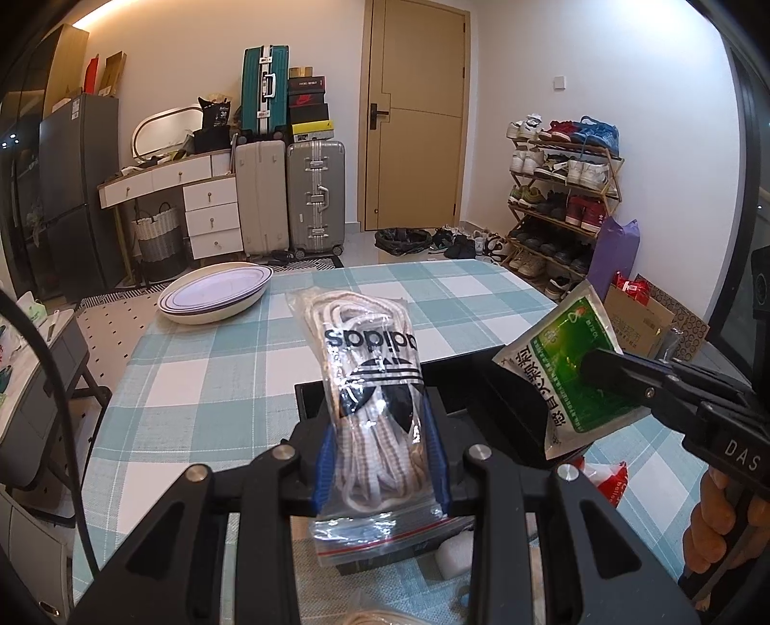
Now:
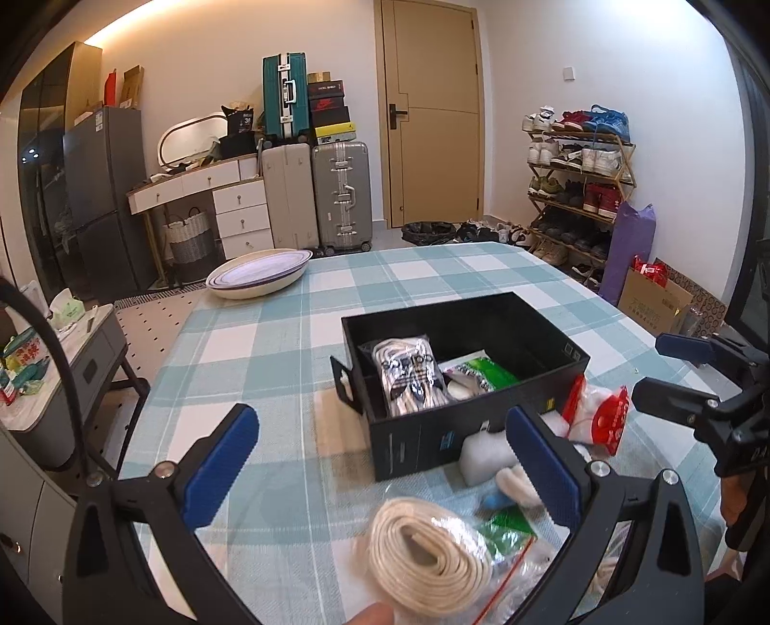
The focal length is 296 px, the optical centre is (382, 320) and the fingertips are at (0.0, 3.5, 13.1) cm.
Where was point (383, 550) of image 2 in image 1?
out of view
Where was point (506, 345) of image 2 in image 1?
[492, 406]
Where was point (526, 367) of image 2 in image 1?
[514, 433]
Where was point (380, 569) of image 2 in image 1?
out of view
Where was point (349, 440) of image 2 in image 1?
[308, 526]
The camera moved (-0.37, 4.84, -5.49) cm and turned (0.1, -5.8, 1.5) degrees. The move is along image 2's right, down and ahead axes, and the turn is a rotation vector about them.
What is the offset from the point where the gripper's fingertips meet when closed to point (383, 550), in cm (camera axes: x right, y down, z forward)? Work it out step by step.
In image 1: out of view, so can't triangulate
Estimated depth ≈ 13.1 cm
Right of the camera ≈ 0.1 cm
Down from the camera ≈ 13.2 cm
Offset = (right, down, depth) - fingertips = (0.1, 13.2, 13.1) - (0.0, 3.5, 13.1) = (0.1, 9.7, 0.0) cm
Between the fingers? no
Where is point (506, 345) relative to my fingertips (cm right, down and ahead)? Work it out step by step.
In image 1: (492, 406)
Lens distortion: small
Without the rotation = (492, 406) rotated by (-0.1, 5.8, -1.5) degrees = (530, 407)
Parallax in y = 407 - 345 = 62 px
Pixels from centre = 407 - 320 = 87 px
Depth = (focal length * move down - pixels from centre * move ahead) / parallax = (296 * 4.84 - 87 * (-5.49)) / 62 = (1432.64 - (-477.63)) / 62 = 1910.27 / 62 = 30.8 cm
Right of the camera ≈ 13.7 cm
Down from the camera ≈ 2.8 cm
Offset = (right, down, depth) - fingertips = (13.7, 2.8, 30.8) - (0.0, 3.5, 13.1) = (13.7, -0.7, 17.7) cm
Between the fingers? no
